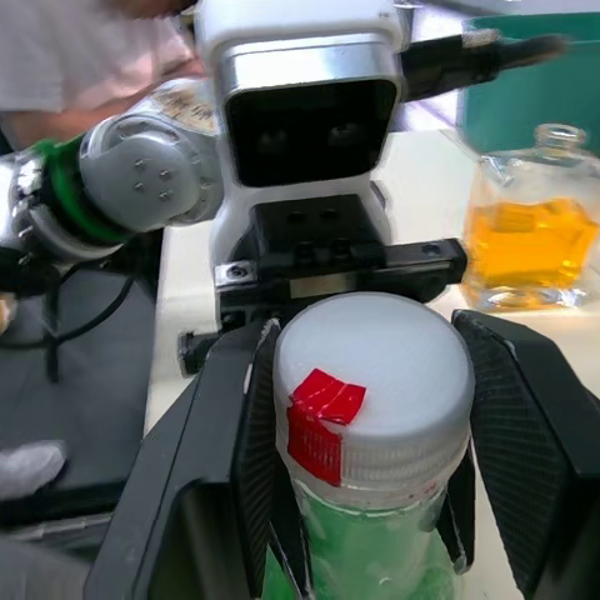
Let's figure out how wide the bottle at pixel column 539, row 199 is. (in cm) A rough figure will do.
10 centimetres

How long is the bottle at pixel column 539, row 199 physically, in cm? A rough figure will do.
14 centimetres

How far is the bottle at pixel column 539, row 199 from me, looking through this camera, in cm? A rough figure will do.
35 centimetres

